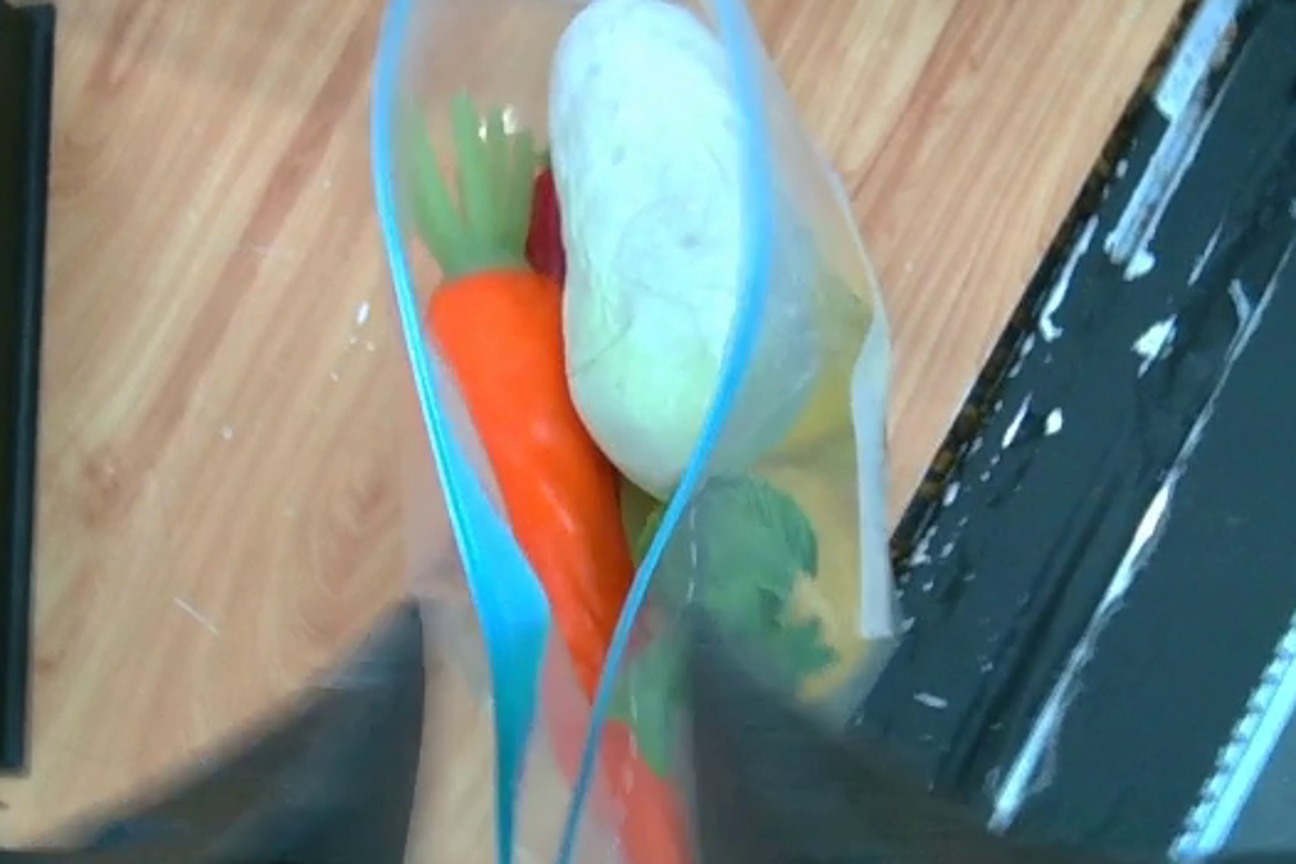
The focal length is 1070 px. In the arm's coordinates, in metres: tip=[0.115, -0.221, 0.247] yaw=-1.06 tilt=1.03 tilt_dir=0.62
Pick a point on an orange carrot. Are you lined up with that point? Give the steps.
Orange carrot: pixel (492, 302)
Spot straight below the gripper: (609, 628)
Gap right in the image ≈ -0.024 m
Gap up in the image ≈ 0.065 m
Image right, in the arm's axes = (cos(yaw), sin(yaw)) = (cos(-1.06), sin(-1.06)) = (0.489, -0.872)
Image up, in the arm's axes = (-sin(yaw), cos(yaw)) = (0.872, 0.489)
Move = gap right · image right + gap up · image up = -0.024 · (0.489, -0.872) + 0.065 · (0.872, 0.489) = (0.045, 0.053) m
Goal = tip + move = (0.115, -0.221) + (0.045, 0.053) = (0.160, -0.168) m
Length of the move = √(0.045² + 0.053²) = 0.070 m
Lined up (within 0.02 m)? 0.070 ≥ 0.02, so no
